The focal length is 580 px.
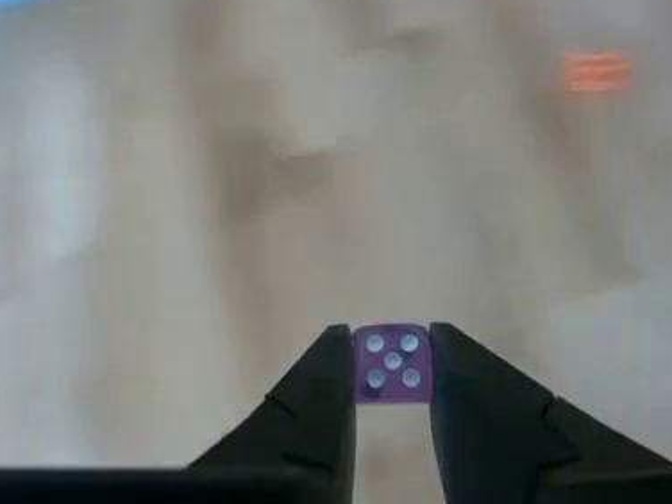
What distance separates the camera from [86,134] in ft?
1.190

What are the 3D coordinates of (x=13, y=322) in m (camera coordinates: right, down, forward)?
(-0.191, 0.042, 0.342)

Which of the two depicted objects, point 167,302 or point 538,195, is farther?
point 167,302

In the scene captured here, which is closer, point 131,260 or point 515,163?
point 515,163

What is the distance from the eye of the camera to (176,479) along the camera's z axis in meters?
0.035

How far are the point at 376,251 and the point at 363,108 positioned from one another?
7.6 centimetres

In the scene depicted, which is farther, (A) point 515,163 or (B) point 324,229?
(B) point 324,229

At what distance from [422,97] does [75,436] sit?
0.249 metres

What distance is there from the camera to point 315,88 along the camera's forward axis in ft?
1.010

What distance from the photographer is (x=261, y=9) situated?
1.106ft

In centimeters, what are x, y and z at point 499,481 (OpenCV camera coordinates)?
(1.9, 2.7, 6.8)

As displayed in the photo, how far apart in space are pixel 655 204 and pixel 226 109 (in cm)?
22.2

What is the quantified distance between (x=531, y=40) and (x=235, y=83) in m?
0.161

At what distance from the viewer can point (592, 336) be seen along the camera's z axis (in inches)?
8.91

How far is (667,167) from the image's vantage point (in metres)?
0.232

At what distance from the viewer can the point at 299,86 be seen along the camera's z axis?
31.2 centimetres

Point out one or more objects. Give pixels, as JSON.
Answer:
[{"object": "tiny purple die", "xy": [388, 363]}]

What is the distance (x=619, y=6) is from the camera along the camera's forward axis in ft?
0.846
